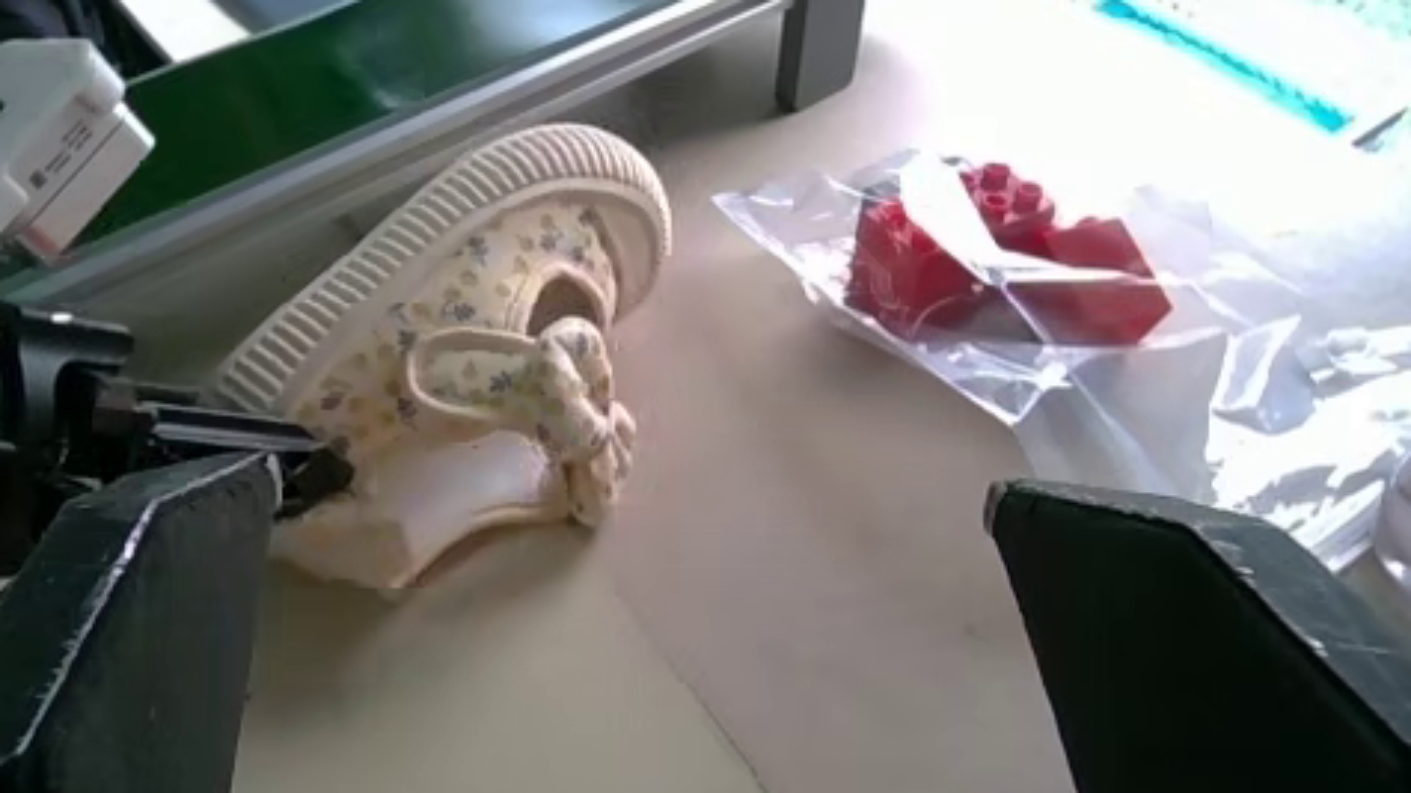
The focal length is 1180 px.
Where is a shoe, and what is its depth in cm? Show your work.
Position in the image: (444, 354)
Opposite edges: (408, 203), (524, 521)
Apparent size = sqrt((524 - 408)^2 + (521 - 203)^2) = 338 px
Physical size: about 9.5 cm
Depth = focal length * physical size / apparent size = 1180 * 9.5 / 338 = 33.2 cm
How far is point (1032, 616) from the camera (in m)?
0.096
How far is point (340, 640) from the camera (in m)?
0.310
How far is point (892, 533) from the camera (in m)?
0.330
